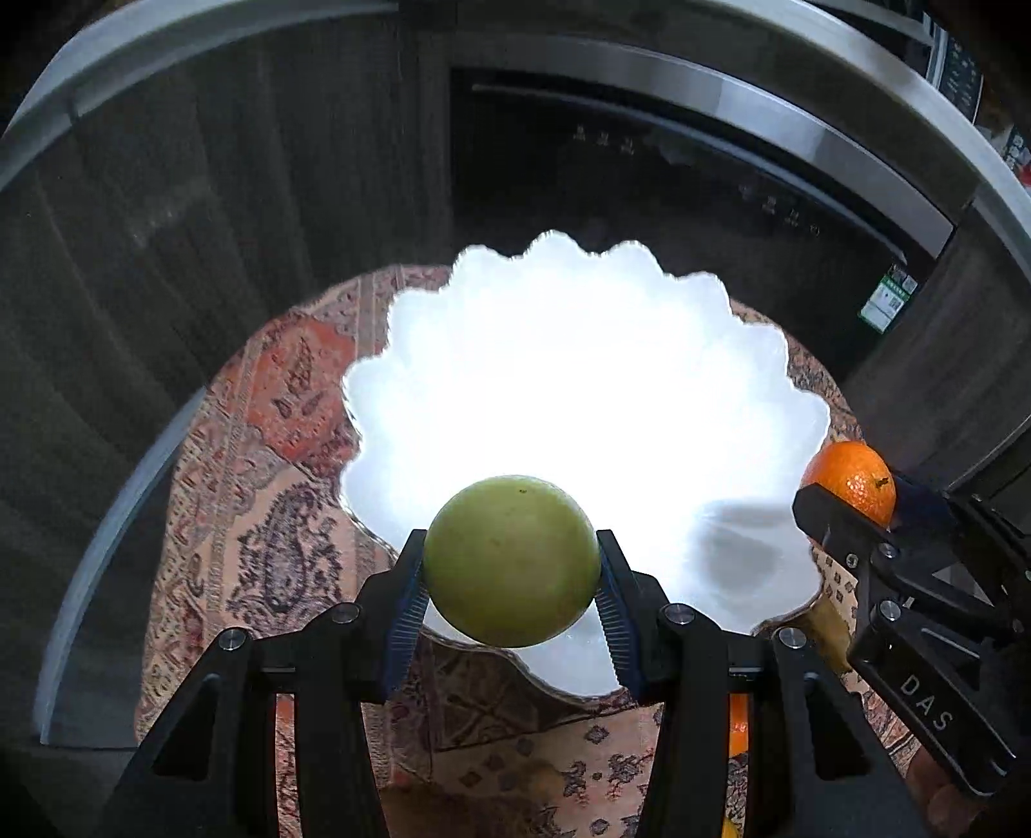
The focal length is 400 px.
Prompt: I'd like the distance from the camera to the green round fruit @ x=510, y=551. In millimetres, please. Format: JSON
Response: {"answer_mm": 85}

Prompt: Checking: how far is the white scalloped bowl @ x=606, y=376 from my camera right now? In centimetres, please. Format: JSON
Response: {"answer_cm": 27.4}

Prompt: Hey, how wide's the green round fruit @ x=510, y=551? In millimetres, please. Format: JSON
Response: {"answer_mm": 44}

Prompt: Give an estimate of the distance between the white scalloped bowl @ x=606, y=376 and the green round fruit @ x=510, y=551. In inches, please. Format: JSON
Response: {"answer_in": 8.4}

